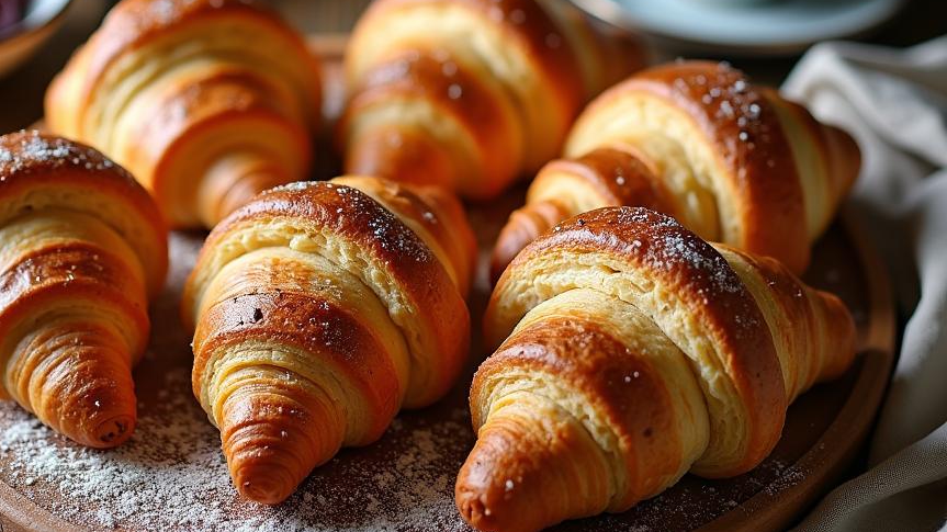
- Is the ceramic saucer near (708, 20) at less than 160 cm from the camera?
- Yes.
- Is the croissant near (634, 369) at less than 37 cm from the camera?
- No.
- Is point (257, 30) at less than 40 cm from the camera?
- No.
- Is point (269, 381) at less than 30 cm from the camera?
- No.
